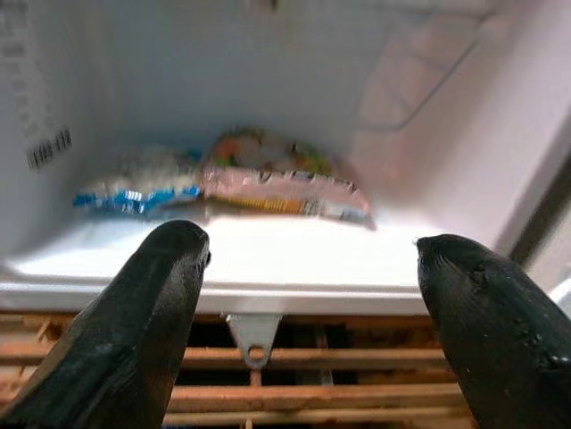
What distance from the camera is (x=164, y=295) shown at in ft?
0.220

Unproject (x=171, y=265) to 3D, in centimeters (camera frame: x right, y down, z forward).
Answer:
(-2.3, 1.1, 7.3)

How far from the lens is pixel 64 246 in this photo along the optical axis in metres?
0.270

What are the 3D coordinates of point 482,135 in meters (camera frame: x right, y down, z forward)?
(0.152, -0.058, 0.278)

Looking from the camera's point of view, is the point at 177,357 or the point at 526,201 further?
the point at 526,201

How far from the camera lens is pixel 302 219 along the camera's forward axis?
1.053 ft

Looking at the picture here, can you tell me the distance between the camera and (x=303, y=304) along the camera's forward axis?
26.5cm

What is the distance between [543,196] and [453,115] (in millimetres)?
113

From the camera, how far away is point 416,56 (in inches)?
14.17

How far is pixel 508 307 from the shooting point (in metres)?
0.065

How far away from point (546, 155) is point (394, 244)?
125mm

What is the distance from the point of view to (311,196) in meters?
0.308

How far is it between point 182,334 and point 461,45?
0.328 meters

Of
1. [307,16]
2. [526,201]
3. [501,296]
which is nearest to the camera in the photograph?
[501,296]

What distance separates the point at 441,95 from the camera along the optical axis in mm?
336

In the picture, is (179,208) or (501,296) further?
(179,208)

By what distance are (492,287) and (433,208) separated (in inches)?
11.26

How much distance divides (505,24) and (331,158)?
0.194 metres

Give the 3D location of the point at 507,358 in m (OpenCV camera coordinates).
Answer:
(0.040, 0.027, 0.065)

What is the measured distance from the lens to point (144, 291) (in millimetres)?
65

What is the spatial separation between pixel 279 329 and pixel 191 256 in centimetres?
21.4

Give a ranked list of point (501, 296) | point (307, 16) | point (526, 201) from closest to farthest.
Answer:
1. point (501, 296)
2. point (526, 201)
3. point (307, 16)

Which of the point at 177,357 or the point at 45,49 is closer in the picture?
the point at 177,357
